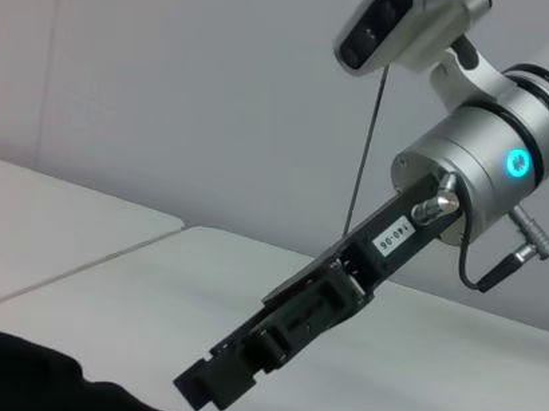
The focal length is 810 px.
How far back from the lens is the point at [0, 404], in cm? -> About 43.4cm
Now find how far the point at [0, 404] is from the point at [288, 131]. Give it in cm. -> About 47.7cm
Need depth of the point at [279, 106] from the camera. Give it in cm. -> About 84.2cm
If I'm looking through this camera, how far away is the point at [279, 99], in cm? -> About 84.1cm
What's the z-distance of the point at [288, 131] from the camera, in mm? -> About 844mm
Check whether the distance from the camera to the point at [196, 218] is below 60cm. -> No
